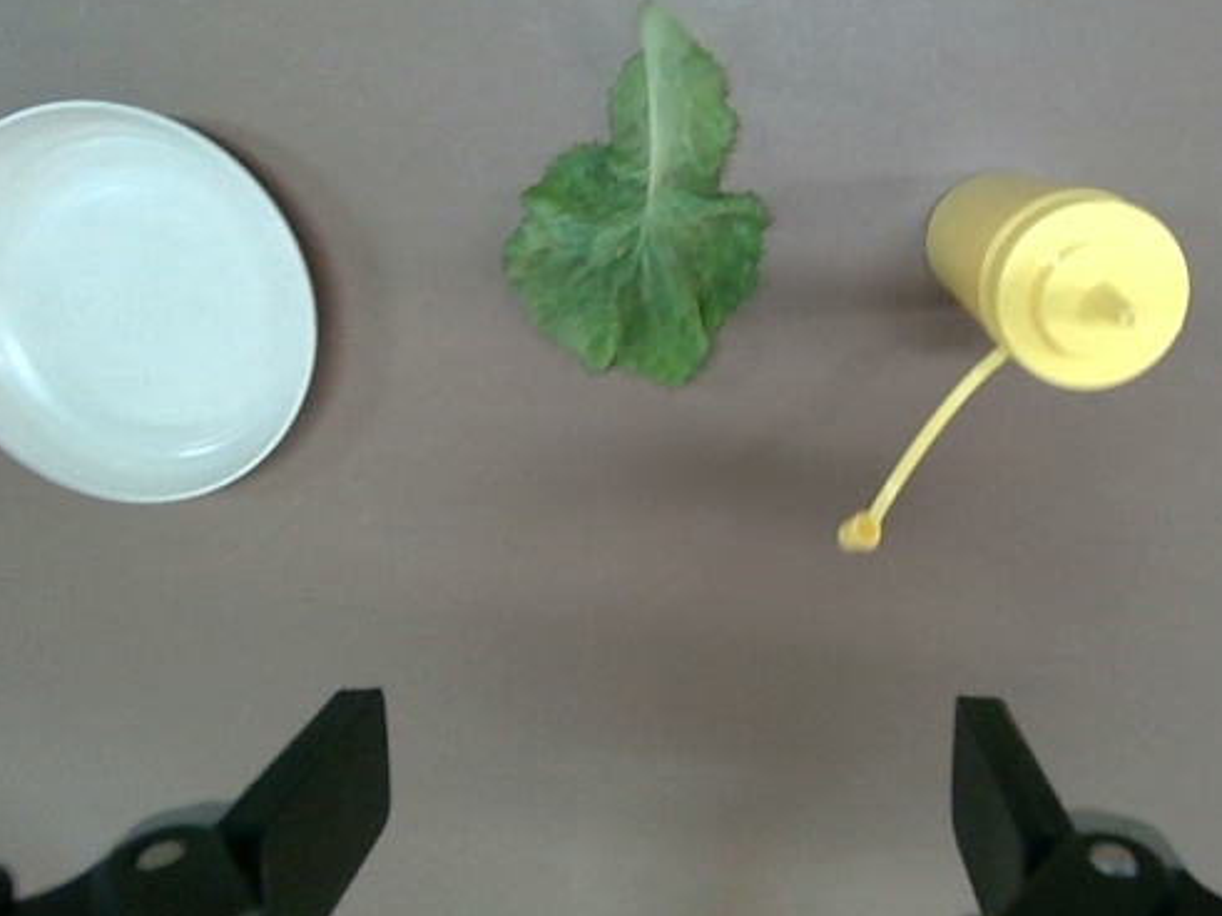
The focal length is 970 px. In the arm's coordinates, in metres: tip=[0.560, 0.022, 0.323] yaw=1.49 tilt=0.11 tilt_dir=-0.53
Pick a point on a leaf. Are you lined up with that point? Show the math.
Leaf: at (628, 255)
Spot straight below the gripper: (745, 350)
Gap right in the image ≈ -0.054 m
Gap up in the image ≈ 0.050 m
Image right, in the arm's axes = (cos(yaw), sin(yaw)) = (cos(1.49), sin(1.49)) = (0.081, 0.997)
Image up, in the arm's axes = (-sin(yaw), cos(yaw)) = (-0.997, 0.081)
Move = gap right × image right + gap up × image up = -0.054 × (0.081, 0.997) + 0.050 × (-0.997, 0.081) = (-0.054, -0.050) m
New position = tip + move = (0.560, 0.022) + (-0.054, -0.050) = (0.506, -0.028) m
Length of the move = √((-0.054)² + (-0.050)²) = 0.074 m
Lined up (within 0.02 m)? 0.074 ≥ 0.02, so no
